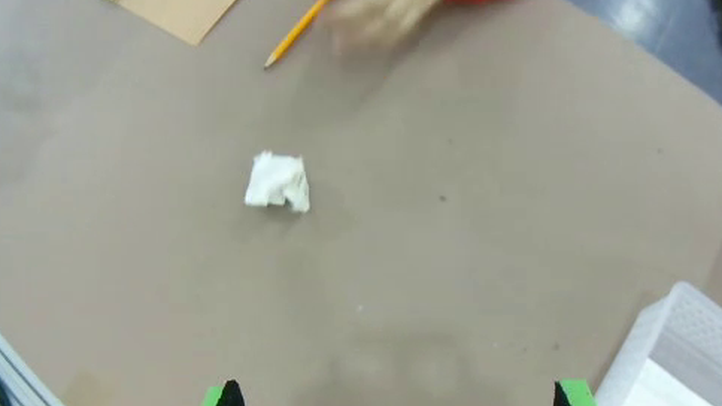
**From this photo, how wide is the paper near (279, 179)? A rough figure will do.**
48 mm.

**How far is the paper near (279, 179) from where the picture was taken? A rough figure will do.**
427 mm.

